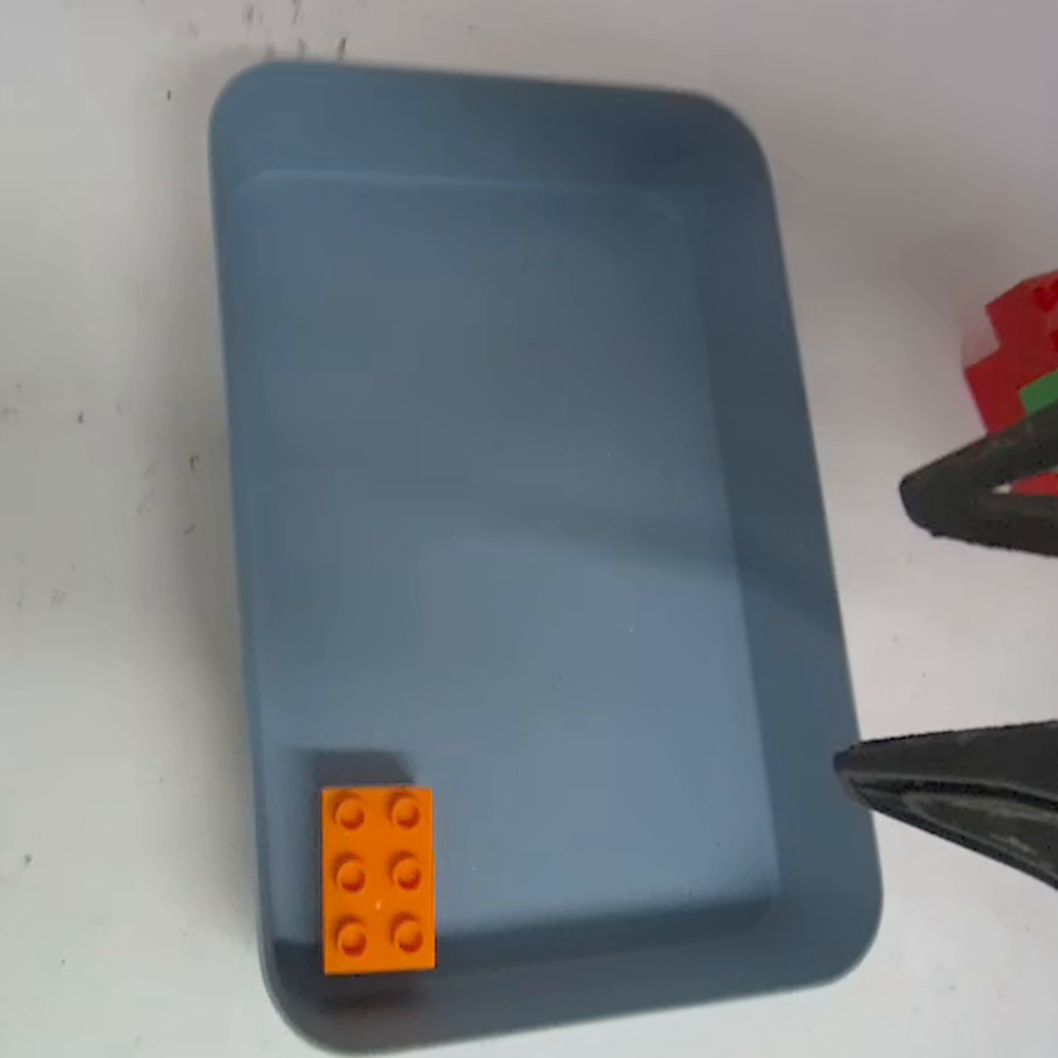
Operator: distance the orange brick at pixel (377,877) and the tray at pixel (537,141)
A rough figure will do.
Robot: 0.23 m.
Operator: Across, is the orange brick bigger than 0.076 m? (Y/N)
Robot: N.
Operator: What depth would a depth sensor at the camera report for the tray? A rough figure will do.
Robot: 0.34 m.
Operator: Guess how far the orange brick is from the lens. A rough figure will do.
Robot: 0.28 m.
